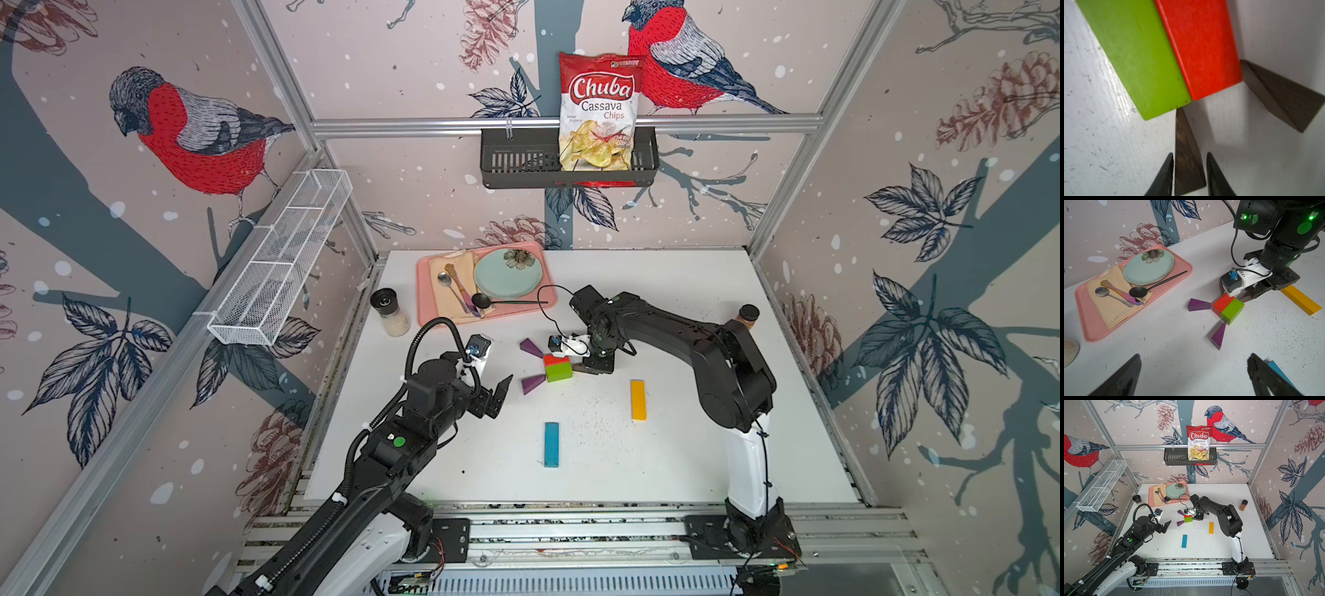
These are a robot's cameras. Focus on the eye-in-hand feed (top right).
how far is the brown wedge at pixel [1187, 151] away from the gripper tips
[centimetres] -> 2.8 cm
